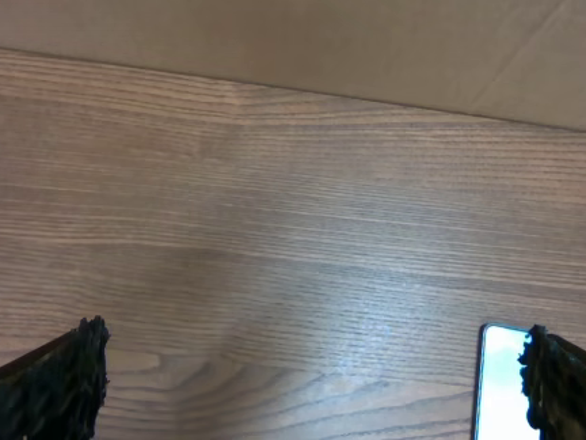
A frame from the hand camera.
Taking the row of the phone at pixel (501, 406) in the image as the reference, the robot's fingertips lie above it.
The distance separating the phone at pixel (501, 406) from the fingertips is 0.335 metres.
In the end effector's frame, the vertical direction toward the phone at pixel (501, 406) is down.
